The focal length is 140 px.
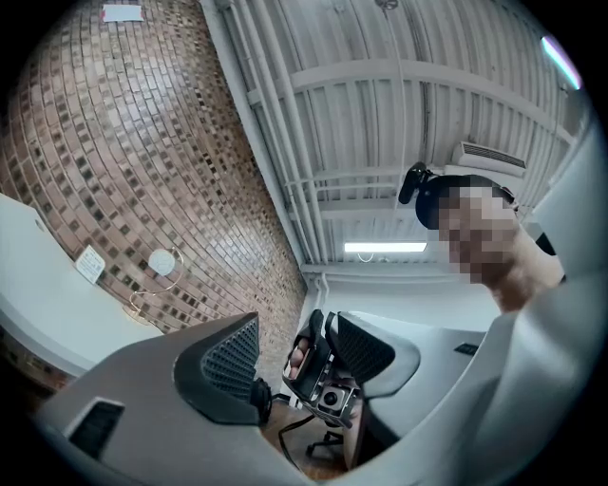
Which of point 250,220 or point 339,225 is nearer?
point 250,220

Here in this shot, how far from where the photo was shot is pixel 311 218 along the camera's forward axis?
2.175 m

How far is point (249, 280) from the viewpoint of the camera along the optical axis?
1400 mm

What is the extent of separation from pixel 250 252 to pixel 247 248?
0.061 metres

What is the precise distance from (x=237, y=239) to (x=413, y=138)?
2.111m

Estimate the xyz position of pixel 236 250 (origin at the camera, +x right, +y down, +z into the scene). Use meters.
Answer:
(-0.561, 0.085, 1.202)

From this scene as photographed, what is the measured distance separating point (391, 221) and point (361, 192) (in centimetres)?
66.0

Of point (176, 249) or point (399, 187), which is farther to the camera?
point (399, 187)

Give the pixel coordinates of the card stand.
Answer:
[89, 264]

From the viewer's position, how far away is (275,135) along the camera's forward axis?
4.452ft

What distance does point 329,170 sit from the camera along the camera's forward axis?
1.704 m

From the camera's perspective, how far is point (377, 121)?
1139 millimetres

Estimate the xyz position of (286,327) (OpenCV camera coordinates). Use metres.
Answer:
(-0.249, 1.636, 2.427)

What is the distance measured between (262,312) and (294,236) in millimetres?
1282

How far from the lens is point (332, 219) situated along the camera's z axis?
224.4cm

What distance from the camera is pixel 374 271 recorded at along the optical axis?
2571 mm

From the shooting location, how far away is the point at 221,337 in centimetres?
5.2

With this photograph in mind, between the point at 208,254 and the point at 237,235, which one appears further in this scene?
the point at 237,235
